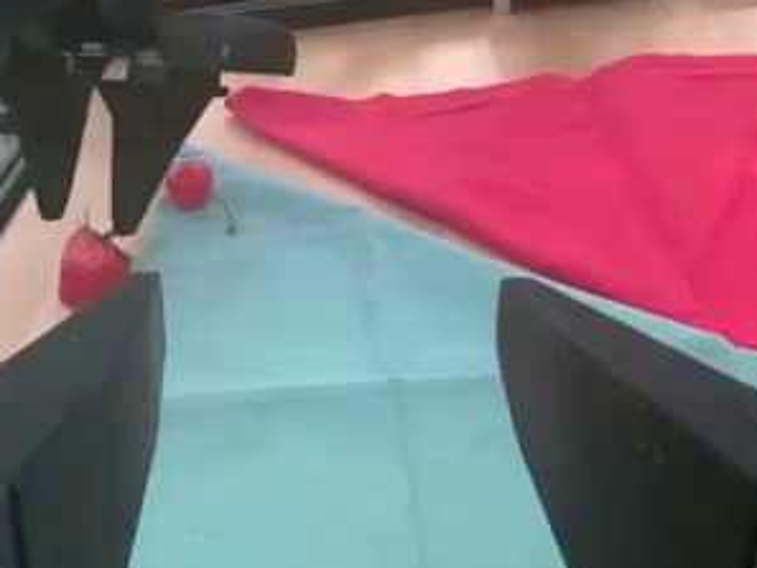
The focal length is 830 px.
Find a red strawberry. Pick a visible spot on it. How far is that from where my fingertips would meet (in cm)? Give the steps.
Where the fingertips would meet: at (341, 323), depth ≈ 10.9 cm
Red strawberry: at (93, 261), depth ≈ 37.2 cm
Ahead = object depth − fingertip depth = 37.2 − 10.9 = 26.3 cm
Right of the fingertips ≈ -8.6 cm
Down from the fingertips ≈ 1.7 cm
Distance = √(ahead² + right² + down²) = √(26.3² + (-8.6)² + 1.7²) = 27.7 cm
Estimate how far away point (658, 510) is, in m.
0.073
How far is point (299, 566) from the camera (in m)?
0.246
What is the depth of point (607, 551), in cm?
8.2
